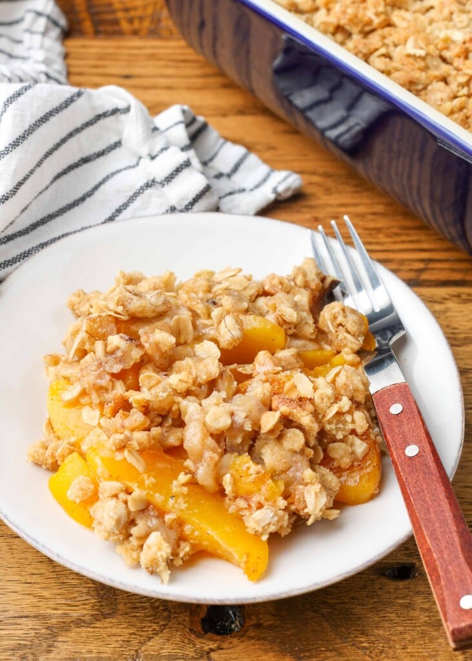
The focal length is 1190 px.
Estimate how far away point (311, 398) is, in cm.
40.3
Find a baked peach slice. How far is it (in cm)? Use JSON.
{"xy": [186, 505], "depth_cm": 38.6}
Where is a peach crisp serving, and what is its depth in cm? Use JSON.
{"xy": [208, 414], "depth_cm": 39.1}
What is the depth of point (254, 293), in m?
0.447
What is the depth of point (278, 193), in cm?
56.4
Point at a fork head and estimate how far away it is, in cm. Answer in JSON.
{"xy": [358, 281], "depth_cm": 47.2}
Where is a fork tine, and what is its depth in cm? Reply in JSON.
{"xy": [349, 262], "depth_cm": 47.8}
